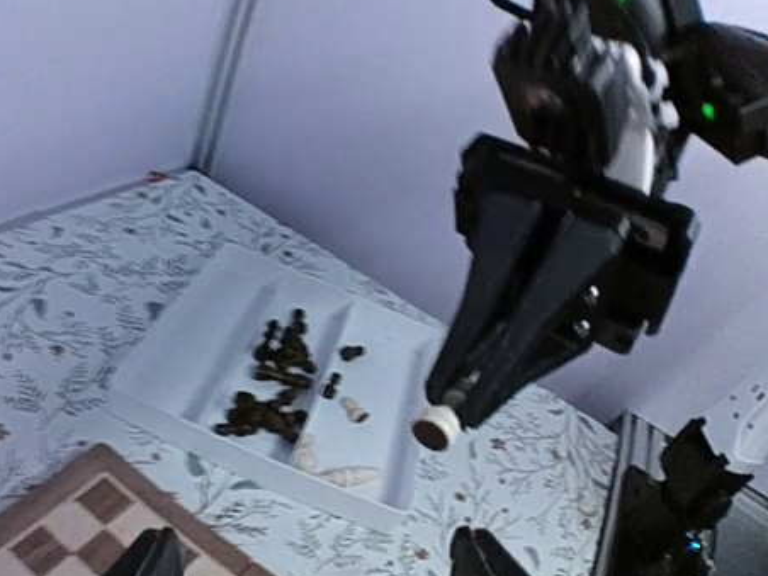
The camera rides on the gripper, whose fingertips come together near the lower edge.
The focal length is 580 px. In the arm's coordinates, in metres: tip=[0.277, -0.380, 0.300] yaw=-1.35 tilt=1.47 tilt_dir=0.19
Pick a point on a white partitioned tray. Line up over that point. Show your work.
White partitioned tray: pixel (174, 386)
Where the gripper would land: below the picture
Error right in the picture ≈ -0.035 m
Error up in the picture ≈ 0.314 m
Picture right, in the arm's axes = (cos(yaw), sin(yaw)) = (cos(-1.35), sin(-1.35)) = (0.219, -0.976)
Picture up, in the arm's axes = (-sin(yaw), cos(yaw)) = (0.976, 0.219)
Move = error right · picture right + error up · picture up = -0.035 · (0.219, -0.976) + 0.314 · (0.976, 0.219) = (0.299, 0.103) m
New position = tip + move = (0.277, -0.380) + (0.299, 0.103) = (0.576, -0.277) m
Distance to move = √(0.299² + 0.103²) = 0.316 m
Already lined up (within 0.02 m)? 0.316 ≥ 0.02, so no
